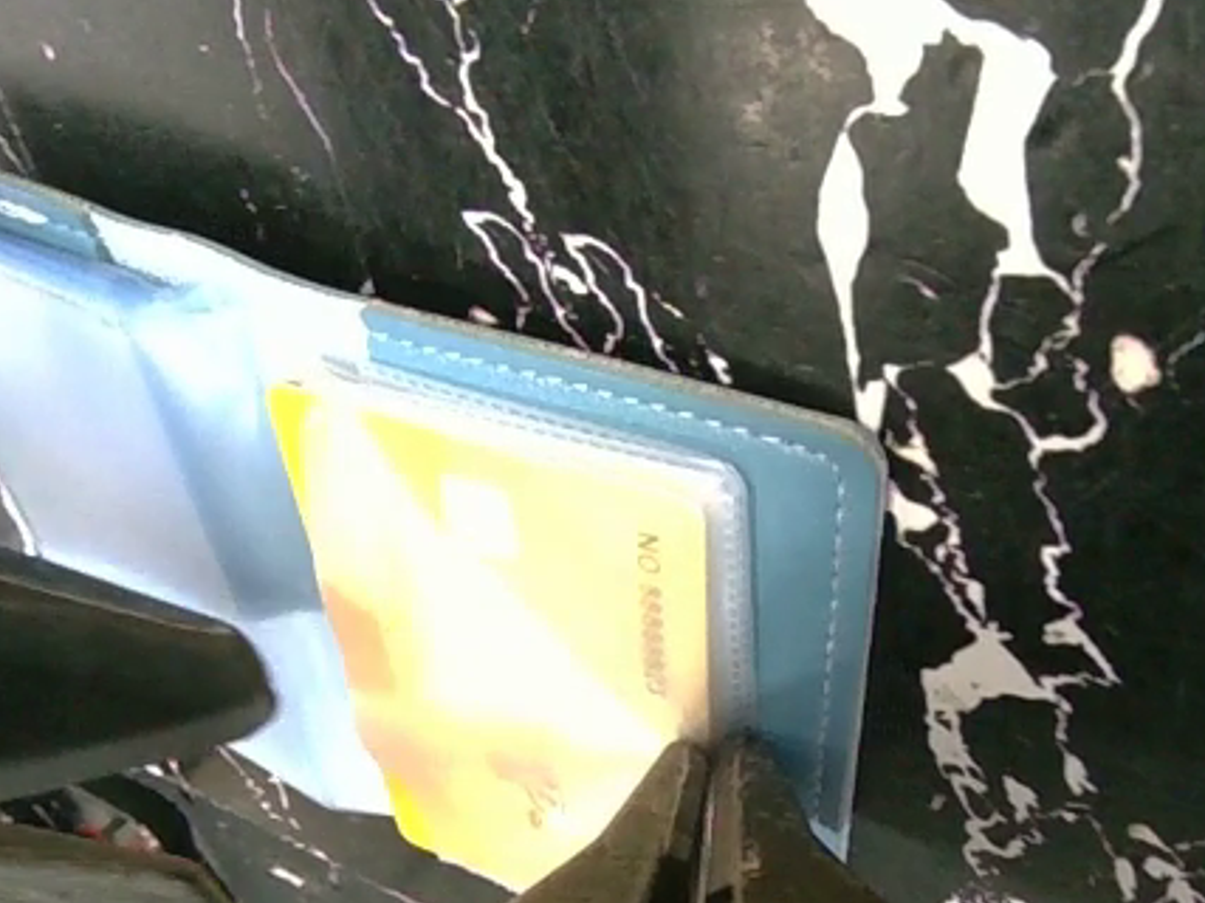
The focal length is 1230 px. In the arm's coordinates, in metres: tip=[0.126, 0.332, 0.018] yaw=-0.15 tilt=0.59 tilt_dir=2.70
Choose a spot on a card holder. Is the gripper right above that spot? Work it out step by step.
Card holder: at (111, 340)
Where the gripper would land: (740, 733)
Error right in the image ≈ -0.088 m
Error up in the image ≈ 0.036 m
Image right, in the arm's axes = (cos(yaw), sin(yaw)) = (cos(-0.15), sin(-0.15)) = (0.989, -0.149)
Image up, in the arm's axes = (-sin(yaw), cos(yaw)) = (0.149, 0.989)
Move = error right × image right + error up × image up = -0.088 × (0.989, -0.149) + 0.036 × (0.149, 0.989) = (-0.082, 0.049) m
New position = tip + move = (0.126, 0.332) + (-0.082, 0.049) = (0.044, 0.381) m
Distance to move = √((-0.082)² + 0.049²) = 0.096 m
Lined up (within 0.02 m)? 0.096 ≥ 0.02, so no
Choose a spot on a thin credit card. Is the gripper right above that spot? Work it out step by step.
Thin credit card: at (503, 540)
Where the gripper would land: (740, 733)
Error right in the image ≈ -0.026 m
Error up in the image ≈ 0.025 m
Image right, in the arm's axes = (cos(yaw), sin(yaw)) = (cos(-0.15), sin(-0.15)) = (0.989, -0.149)
Image up, in the arm's axes = (-sin(yaw), cos(yaw)) = (0.149, 0.989)
Move = error right × image right + error up × image up = -0.026 × (0.989, -0.149) + 0.025 × (0.149, 0.989) = (-0.022, 0.029) m
New position = tip + move = (0.126, 0.332) + (-0.022, 0.029) = (0.104, 0.361) m
Distance to move = √((-0.022)² + 0.029²) = 0.036 m
Lined up (within 0.02 m)? 0.036 ≥ 0.02, so no
